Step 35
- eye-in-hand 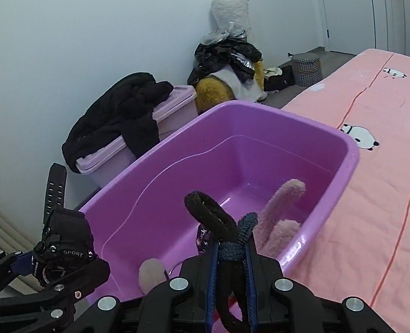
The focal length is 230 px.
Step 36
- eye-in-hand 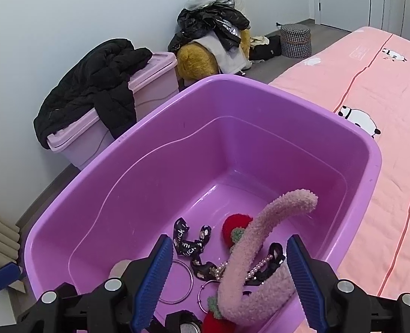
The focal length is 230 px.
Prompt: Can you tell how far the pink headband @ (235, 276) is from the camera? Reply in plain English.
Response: In this image, the depth of the pink headband @ (235, 276) is roughly 10.4 in.

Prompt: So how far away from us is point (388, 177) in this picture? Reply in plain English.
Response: Point (388, 177) sits 13.6 in from the camera.

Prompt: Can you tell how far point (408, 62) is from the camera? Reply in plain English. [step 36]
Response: Along the camera's viewing axis, point (408, 62) is 23.3 in out.

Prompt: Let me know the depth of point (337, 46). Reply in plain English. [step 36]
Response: In camera coordinates, point (337, 46) has a depth of 29.1 in.

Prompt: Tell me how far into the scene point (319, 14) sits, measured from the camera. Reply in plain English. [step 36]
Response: The depth of point (319, 14) is 84.5 in.

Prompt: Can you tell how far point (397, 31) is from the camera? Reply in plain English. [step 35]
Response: The range from the camera to point (397, 31) is 59.1 in.

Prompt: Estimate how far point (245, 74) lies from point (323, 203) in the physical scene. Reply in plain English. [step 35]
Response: Between point (323, 203) and point (245, 74), the distance is 56.2 in.

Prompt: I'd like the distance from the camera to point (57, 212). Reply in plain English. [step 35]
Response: Point (57, 212) appears at a camera distance of 5.4 in.

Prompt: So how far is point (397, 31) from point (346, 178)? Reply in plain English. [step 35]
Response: The vector from point (397, 31) to point (346, 178) has a length of 107.6 in.

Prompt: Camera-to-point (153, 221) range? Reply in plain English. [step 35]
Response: From the lens, point (153, 221) is about 14.9 in away.

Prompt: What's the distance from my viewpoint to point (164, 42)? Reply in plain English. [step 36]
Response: The z-distance from the camera to point (164, 42) is 55.7 in.

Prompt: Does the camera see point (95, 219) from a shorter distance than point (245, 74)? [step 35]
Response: yes

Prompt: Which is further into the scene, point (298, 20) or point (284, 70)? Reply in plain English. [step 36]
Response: Between point (284, 70) and point (298, 20), the one that lies farther from the camera is point (298, 20).

